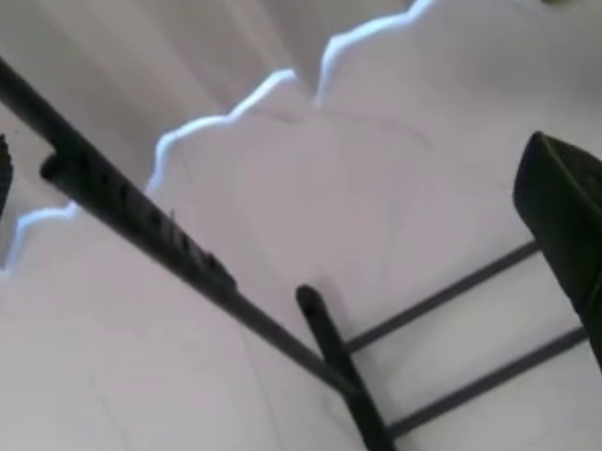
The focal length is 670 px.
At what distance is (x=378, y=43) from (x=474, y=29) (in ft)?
0.617

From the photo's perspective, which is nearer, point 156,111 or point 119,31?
point 119,31

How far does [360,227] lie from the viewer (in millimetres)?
1213

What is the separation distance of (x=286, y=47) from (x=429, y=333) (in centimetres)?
59.6

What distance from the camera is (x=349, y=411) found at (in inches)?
40.59

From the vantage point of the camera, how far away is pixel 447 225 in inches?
45.71

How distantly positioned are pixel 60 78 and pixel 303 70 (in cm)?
48.3

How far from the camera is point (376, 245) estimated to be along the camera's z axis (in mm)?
1188

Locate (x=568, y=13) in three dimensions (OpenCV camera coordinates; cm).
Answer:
(48.9, -39.4, 126.4)

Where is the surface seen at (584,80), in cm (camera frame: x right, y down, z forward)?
(48.4, -25.2, 119.4)

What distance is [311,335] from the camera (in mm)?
1149

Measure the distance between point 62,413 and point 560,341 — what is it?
0.876 meters

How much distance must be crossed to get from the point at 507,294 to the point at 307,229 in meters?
0.363

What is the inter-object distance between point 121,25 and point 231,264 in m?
0.493

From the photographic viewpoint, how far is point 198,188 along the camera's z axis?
1.380m

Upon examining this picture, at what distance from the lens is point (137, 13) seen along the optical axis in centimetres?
115.4

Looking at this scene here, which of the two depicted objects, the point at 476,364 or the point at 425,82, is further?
the point at 425,82

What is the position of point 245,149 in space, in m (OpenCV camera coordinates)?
(-0.118, -0.159, 1.382)

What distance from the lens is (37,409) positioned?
126.6 centimetres

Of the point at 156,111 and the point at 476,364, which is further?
the point at 156,111

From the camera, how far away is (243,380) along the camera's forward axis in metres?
1.157
